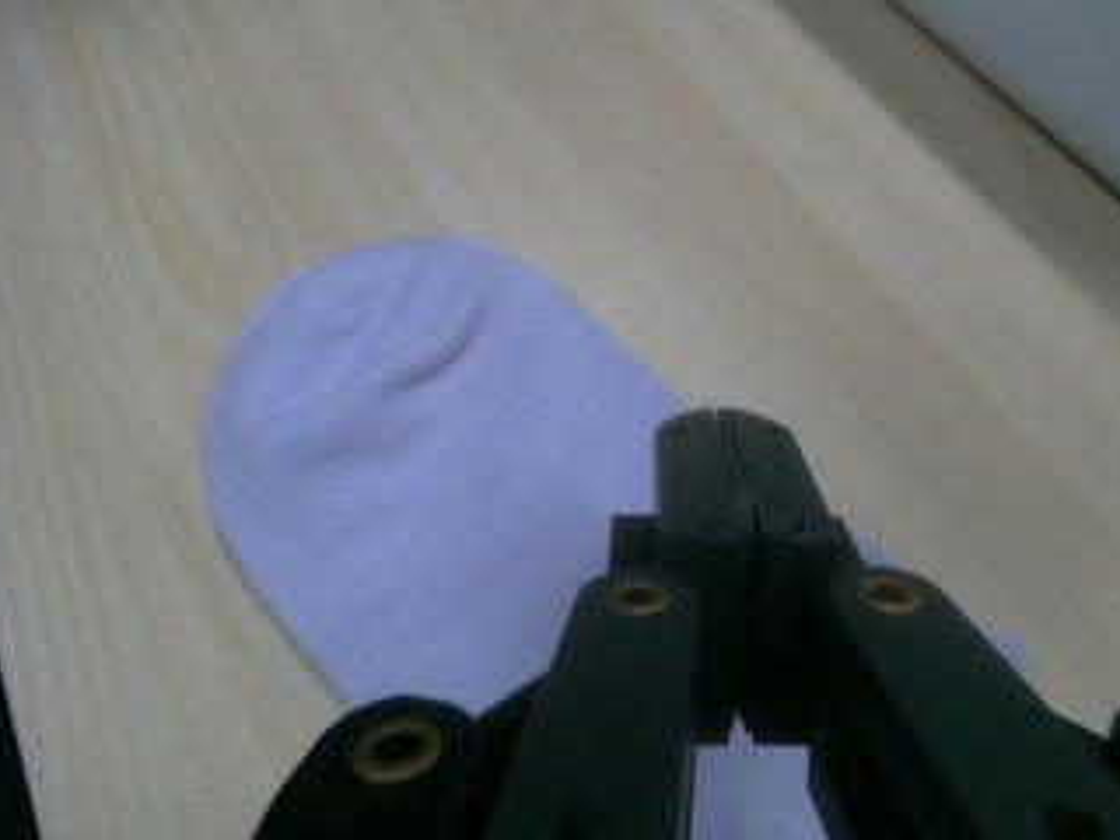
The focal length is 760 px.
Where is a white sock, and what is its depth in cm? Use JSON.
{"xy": [414, 474], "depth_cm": 15.3}
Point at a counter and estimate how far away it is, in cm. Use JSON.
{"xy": [169, 145], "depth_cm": 19.2}
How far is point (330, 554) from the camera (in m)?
0.144
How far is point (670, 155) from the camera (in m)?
0.198
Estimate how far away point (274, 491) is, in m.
0.149
